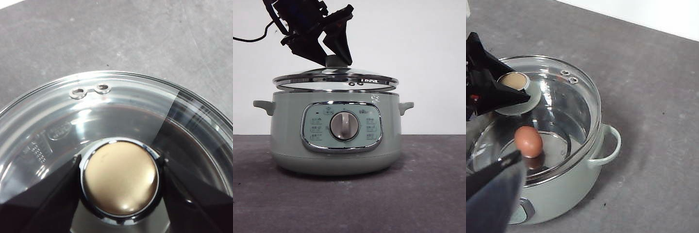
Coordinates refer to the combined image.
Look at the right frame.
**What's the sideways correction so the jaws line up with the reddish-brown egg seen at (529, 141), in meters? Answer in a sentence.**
Measured sideways from the fingers, the position of the reddish-brown egg seen at (529, 141) is 0.139 meters left.

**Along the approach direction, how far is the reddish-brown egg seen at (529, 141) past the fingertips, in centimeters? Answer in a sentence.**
Moving straight along its axis, the tool tip reaches the level of the reddish-brown egg seen at (529, 141) after 32.9 centimeters.

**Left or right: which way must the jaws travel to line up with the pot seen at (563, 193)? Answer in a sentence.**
With the gripper as reference, the pot seen at (563, 193) sits to the left.

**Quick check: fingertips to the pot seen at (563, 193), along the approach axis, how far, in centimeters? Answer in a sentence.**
The axial distance from the jaws to the pot seen at (563, 193) is 25.5 centimeters.

